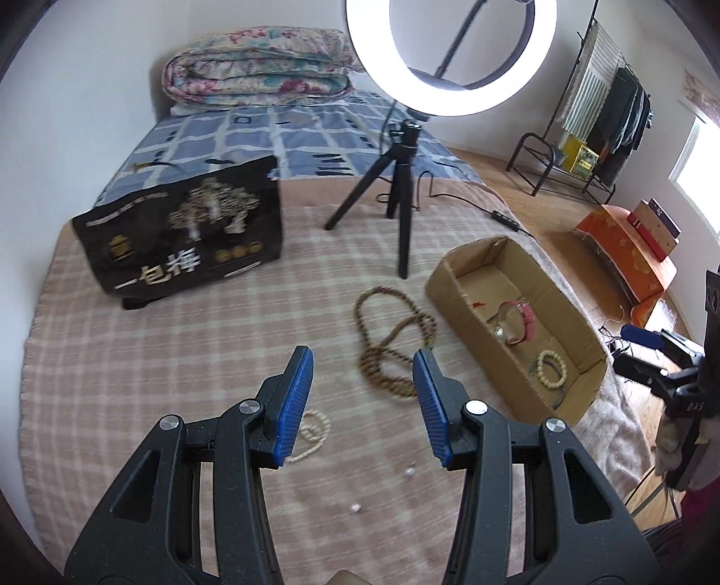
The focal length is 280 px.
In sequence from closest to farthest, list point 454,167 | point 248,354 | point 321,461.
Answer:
point 321,461
point 248,354
point 454,167

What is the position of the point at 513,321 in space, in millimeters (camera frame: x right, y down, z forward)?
(219, 55, 353)

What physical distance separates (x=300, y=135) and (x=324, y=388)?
665mm

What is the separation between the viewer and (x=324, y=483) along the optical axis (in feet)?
0.645

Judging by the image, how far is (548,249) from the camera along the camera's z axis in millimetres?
1162

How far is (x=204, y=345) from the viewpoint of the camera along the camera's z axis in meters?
0.255

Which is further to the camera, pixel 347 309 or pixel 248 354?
pixel 347 309

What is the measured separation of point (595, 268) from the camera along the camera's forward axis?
1192 mm

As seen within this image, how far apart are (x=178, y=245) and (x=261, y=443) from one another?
264 mm

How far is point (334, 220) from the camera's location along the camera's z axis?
0.405 meters

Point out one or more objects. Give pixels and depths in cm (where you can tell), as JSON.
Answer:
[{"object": "checked blanket", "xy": [158, 360], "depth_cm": 22.9}, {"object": "small pale bead string", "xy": [313, 434]}, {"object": "long brown bead necklace", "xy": [392, 342]}]

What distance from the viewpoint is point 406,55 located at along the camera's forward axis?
1.162 meters

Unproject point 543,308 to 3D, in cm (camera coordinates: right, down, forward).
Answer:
(28.0, 3.9, 35.9)

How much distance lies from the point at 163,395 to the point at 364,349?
222mm

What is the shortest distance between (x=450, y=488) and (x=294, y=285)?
288 mm

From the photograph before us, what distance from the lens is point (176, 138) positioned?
1.941 feet

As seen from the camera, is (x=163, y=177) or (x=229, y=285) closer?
(x=229, y=285)

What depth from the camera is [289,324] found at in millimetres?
295
